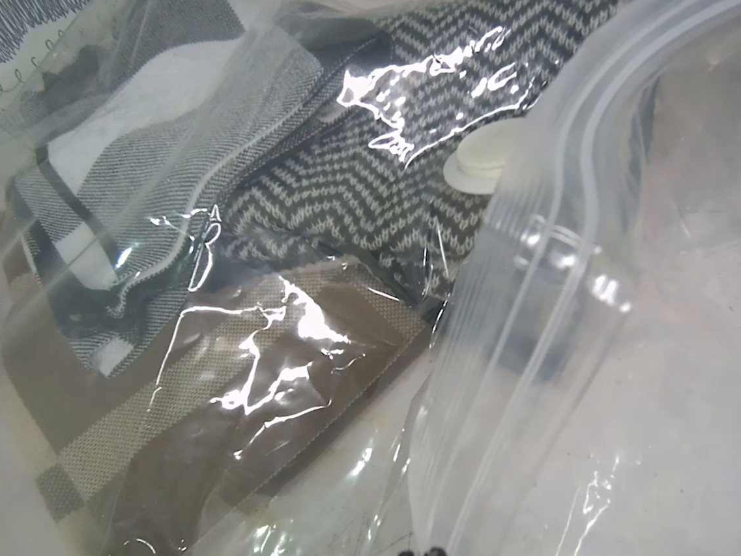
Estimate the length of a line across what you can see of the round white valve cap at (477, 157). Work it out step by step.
Real span ≈ 3.7 cm
Endpoints: (462, 192), (494, 122)
Span in the image = √((494 − 462)² + (192 − 122)²) = 77 px
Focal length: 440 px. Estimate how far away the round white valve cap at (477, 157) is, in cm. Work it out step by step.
Depth = focal length × real span / span in the image = 440 × 3.7 / 77 = 21.1 cm
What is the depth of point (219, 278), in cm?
23.6
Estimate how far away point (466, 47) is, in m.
0.226
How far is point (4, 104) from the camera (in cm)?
38.0
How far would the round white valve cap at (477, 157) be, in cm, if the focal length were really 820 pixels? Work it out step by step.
Depth = focal length × real span / span in the image = 820 × 3.7 / 77 = 39.4 cm
